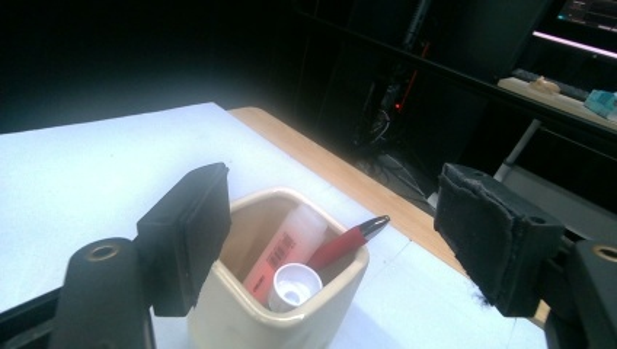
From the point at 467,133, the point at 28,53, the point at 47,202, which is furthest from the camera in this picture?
the point at 467,133

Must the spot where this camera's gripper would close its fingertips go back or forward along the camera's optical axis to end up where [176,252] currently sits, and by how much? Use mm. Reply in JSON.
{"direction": "back", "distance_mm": 47}

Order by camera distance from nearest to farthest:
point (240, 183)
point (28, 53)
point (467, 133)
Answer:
point (240, 183) → point (28, 53) → point (467, 133)

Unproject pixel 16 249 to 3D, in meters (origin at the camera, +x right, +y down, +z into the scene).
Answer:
(-0.231, 0.060, 0.250)

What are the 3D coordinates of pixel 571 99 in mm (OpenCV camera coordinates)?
(840, -239, 1002)

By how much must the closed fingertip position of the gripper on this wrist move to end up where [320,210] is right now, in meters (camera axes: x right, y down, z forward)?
(-0.001, 0.016, 0.087)

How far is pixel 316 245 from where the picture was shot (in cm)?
17.6

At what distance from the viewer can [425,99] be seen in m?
1.70

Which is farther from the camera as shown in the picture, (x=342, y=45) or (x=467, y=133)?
(x=467, y=133)

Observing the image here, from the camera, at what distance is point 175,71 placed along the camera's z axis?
41.00 inches

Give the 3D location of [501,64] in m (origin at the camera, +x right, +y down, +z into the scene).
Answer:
(0.797, -0.452, 1.295)

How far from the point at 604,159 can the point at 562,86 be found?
0.37 m

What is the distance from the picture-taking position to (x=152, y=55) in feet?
3.14

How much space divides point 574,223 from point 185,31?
5.471 ft

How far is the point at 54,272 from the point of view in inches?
9.48

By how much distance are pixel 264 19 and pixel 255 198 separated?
1205mm

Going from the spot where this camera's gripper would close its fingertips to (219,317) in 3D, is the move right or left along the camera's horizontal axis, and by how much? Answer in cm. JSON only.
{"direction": "left", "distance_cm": 5.3}

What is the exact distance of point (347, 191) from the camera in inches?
17.46

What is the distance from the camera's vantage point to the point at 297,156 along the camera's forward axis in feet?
1.62

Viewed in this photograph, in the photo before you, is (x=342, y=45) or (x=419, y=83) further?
(x=419, y=83)

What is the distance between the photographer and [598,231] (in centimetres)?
126.1

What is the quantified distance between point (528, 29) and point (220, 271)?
4.855 feet

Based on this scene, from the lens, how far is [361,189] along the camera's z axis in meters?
0.46

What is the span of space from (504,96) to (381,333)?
0.84 meters

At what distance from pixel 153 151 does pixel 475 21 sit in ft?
5.06

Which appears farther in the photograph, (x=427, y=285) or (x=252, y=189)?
(x=252, y=189)

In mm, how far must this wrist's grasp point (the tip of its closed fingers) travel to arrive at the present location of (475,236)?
47
